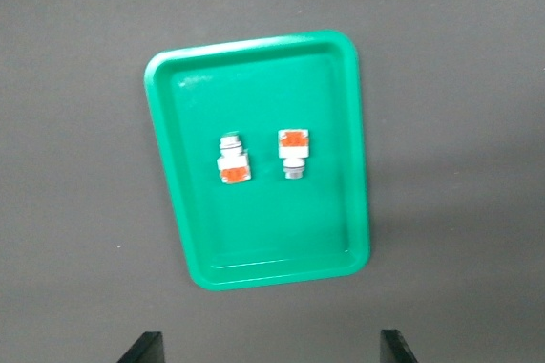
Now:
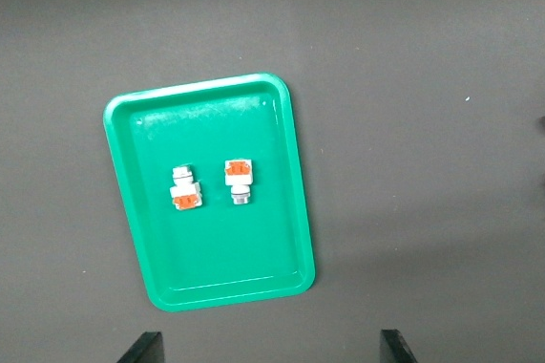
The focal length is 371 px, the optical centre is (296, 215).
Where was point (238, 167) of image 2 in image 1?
[294, 138]
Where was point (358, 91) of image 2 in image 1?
[429, 54]
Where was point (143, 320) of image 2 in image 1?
[183, 298]
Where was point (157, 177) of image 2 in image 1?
[200, 146]
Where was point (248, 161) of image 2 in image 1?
[305, 132]
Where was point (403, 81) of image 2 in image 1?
[480, 45]
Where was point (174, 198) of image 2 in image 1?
[221, 170]
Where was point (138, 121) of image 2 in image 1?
[181, 83]
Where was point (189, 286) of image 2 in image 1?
[232, 264]
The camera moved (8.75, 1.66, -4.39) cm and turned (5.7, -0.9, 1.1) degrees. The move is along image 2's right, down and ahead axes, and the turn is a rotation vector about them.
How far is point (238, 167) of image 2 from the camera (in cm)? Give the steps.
In image 1: (294, 138)
Lens distortion: small
With the camera's turn undone = (294, 138) rotated by (-5.7, 0.9, -1.1) degrees = (299, 176)
Disparity in x = 299 - 238 = 61 px
Pixels from centre = 299 - 296 = 3 px
Depth = (focal length × move right - pixels from centre × move ahead) / disparity = (371 × 8.75 - 3 × (-4.39)) / 61 = (3246.25 - (-13.17)) / 61 = 3259.42 / 61 = 53.4 cm
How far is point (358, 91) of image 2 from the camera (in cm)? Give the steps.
In image 1: (429, 54)
Lens distortion: small
With the camera's turn undone = (429, 54) rotated by (-5.7, 0.9, -1.1) degrees = (428, 93)
Disparity in x = 428 - 358 = 70 px
Pixels from centre = 428 - 296 = 132 px
Depth = (focal length × move right - pixels from centre × move ahead) / disparity = (371 × 8.75 - 132 × (-4.39)) / 70 = (3246.25 - (-579.48)) / 70 = 3825.73 / 70 = 54.7 cm
